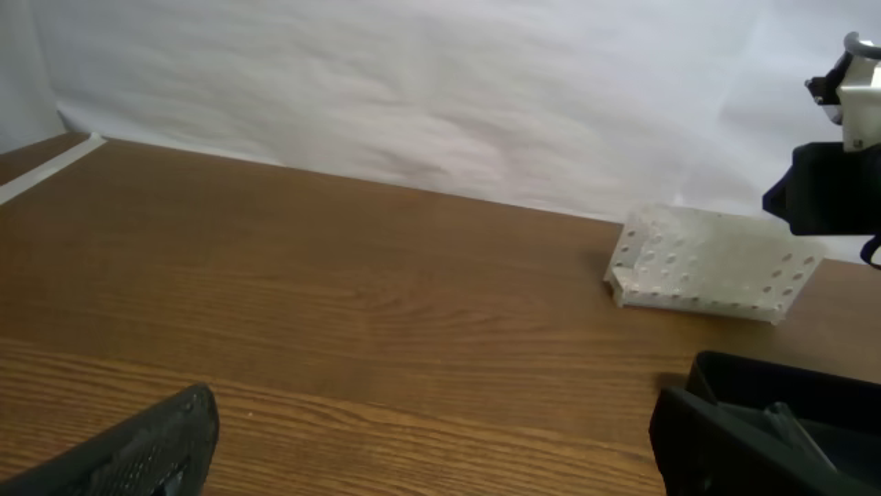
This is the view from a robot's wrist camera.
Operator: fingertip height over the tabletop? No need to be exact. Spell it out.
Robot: Seventeen centimetres
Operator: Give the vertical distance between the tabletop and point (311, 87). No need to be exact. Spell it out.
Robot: Twelve centimetres
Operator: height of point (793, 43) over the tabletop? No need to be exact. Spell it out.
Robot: Twenty-five centimetres
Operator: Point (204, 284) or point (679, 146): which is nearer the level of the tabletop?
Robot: Point (204, 284)
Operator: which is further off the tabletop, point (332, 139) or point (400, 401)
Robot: Point (332, 139)
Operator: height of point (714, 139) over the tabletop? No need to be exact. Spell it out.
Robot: Thirteen centimetres
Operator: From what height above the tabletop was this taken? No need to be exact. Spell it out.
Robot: Twenty-five centimetres
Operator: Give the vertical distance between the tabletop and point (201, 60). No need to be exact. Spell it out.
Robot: Thirteen centimetres
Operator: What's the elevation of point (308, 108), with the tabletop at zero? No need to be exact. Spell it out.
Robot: Nine centimetres
